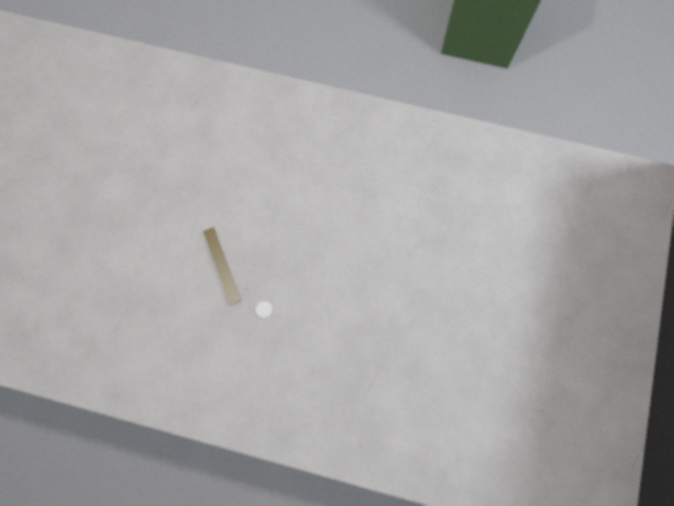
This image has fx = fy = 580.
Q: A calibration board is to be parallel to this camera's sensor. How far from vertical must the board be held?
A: about 75°
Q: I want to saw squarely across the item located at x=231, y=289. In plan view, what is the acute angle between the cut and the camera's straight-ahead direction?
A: about 68°
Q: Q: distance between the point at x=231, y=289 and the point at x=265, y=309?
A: about 6 centimetres
